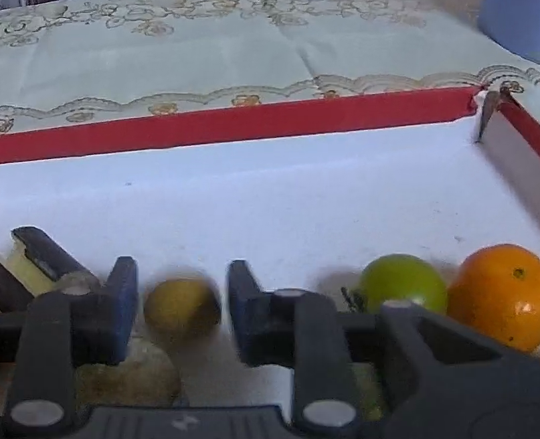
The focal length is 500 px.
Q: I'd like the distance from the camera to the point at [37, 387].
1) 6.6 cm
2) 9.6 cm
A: 1) 6.6 cm
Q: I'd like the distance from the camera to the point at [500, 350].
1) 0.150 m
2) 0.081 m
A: 2) 0.081 m
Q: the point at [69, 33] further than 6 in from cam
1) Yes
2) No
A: 1) Yes
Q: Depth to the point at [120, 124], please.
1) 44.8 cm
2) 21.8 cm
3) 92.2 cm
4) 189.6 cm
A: 2) 21.8 cm
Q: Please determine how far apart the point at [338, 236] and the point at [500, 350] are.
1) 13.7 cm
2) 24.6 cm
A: 1) 13.7 cm
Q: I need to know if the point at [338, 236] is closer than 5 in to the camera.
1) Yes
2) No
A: 2) No
